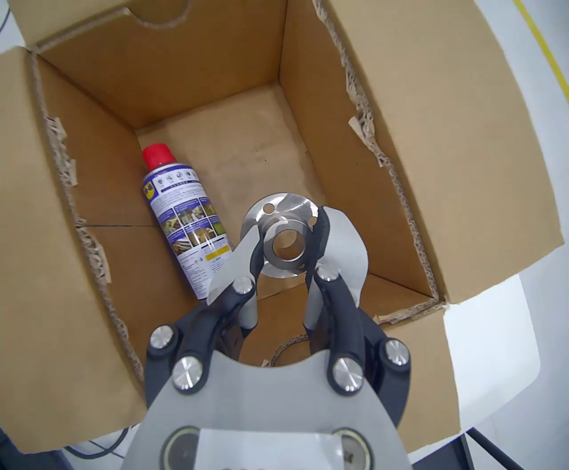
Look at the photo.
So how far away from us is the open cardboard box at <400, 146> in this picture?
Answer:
about 0.15 metres
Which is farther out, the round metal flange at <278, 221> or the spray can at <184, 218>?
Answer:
the spray can
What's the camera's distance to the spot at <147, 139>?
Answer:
about 0.29 metres
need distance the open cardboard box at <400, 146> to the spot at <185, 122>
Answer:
about 0.27 metres
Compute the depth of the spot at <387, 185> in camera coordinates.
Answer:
about 0.16 metres
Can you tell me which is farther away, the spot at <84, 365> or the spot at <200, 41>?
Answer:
the spot at <200, 41>
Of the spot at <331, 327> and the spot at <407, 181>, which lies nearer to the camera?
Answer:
the spot at <331, 327>
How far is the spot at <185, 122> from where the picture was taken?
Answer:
about 0.29 metres
